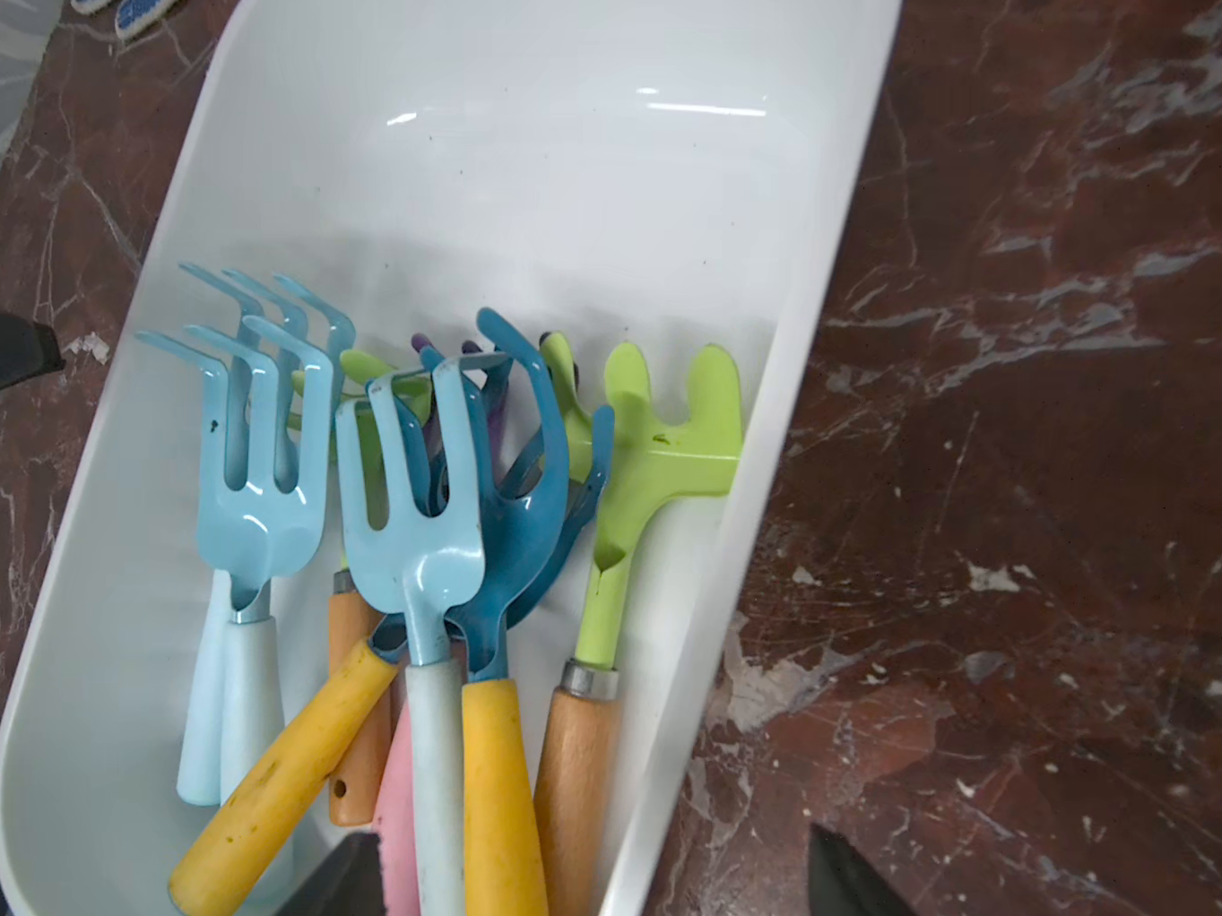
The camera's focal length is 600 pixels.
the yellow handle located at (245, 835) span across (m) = 0.022
